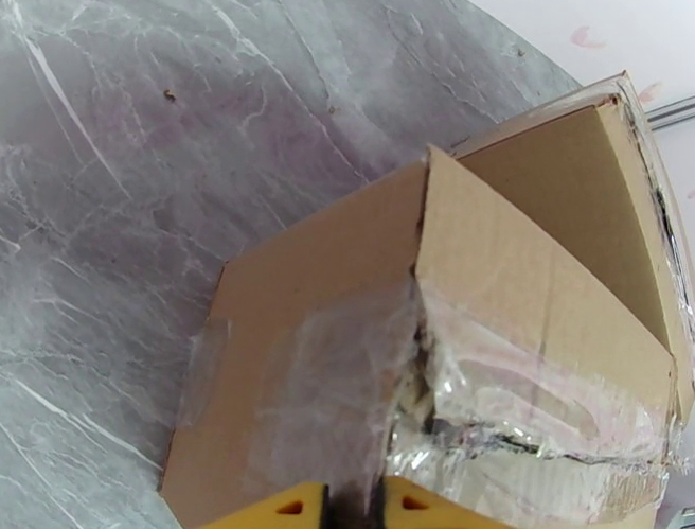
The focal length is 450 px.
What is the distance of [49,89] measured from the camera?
0.19 metres

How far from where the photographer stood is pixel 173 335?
0.714 feet

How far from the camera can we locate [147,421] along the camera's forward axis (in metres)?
0.20

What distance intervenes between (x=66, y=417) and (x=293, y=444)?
0.489 ft

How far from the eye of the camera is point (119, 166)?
21.3cm

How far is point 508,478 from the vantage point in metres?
0.10

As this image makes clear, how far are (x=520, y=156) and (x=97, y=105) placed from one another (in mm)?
243

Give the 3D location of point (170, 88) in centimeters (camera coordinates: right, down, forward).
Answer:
(-10.6, -10.6, 23.6)

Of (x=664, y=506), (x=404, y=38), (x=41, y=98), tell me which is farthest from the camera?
(x=664, y=506)

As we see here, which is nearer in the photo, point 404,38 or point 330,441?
point 330,441

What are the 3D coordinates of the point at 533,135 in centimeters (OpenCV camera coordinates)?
(10.4, -7.3, 22.7)

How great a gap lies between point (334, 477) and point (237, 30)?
28.5 centimetres

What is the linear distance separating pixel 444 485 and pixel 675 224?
11.10 inches

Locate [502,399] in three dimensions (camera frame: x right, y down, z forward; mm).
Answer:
(38, 33, 101)

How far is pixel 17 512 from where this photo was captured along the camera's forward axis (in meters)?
0.14

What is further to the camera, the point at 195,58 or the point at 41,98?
the point at 195,58

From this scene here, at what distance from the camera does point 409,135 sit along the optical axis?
344 mm

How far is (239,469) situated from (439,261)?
0.09 m

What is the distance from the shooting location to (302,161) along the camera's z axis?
0.925 feet

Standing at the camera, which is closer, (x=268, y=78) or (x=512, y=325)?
(x=512, y=325)

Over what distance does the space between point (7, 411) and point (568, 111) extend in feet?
1.10

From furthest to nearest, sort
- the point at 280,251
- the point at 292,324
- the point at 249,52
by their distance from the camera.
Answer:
1. the point at 249,52
2. the point at 280,251
3. the point at 292,324

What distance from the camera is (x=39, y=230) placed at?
7.23 inches
